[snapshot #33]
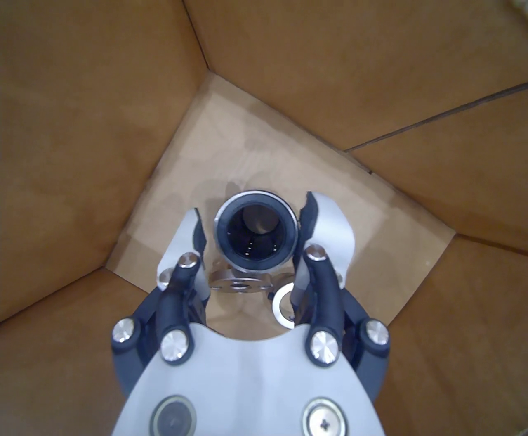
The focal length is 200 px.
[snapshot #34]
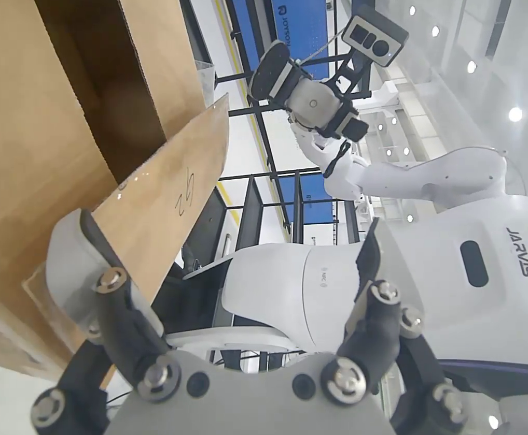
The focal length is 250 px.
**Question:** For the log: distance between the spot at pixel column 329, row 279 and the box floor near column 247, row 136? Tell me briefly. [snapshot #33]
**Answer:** About 14.9 centimetres apart.

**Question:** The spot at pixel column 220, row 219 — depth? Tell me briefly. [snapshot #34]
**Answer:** Maybe 203.8 centimetres.

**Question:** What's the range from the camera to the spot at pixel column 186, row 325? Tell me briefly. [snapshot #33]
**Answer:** Somewhere near 6.2 centimetres.

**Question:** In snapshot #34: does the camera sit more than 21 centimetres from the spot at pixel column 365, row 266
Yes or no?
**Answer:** No.

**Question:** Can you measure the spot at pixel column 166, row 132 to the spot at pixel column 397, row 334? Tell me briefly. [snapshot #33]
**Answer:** roughly 29.8 centimetres

